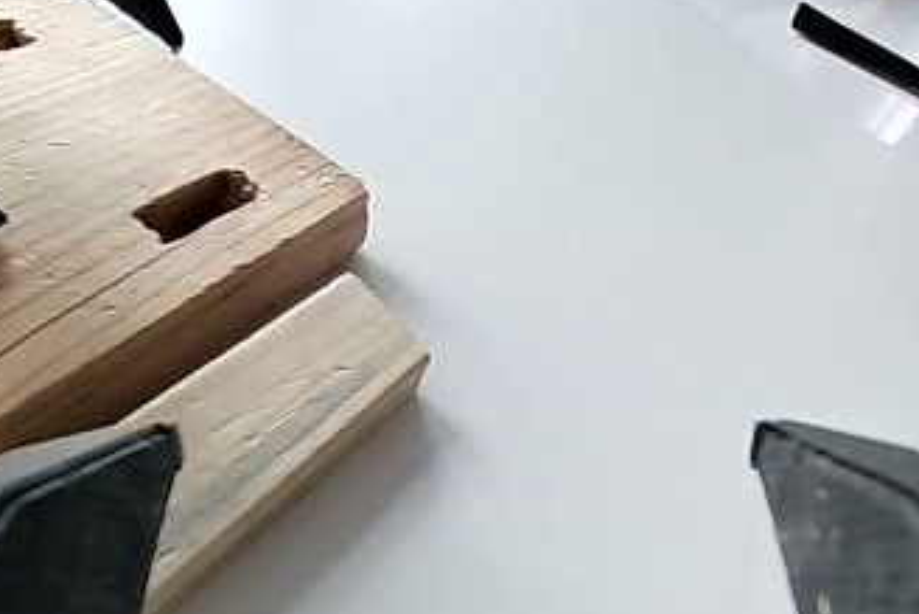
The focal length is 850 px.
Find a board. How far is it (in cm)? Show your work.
Location: (298, 396)
Edge pixels: (189, 379), (293, 497)
Apparent span = √((293 - 189)² + (497 - 379)²) = 157 px
Real span ≈ 3.5 cm
Depth = focal length · real span / apparent span = 850 · 3.5 / 157 = 18.9 cm
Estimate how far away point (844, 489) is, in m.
0.081
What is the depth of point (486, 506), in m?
0.224
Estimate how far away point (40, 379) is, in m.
0.172
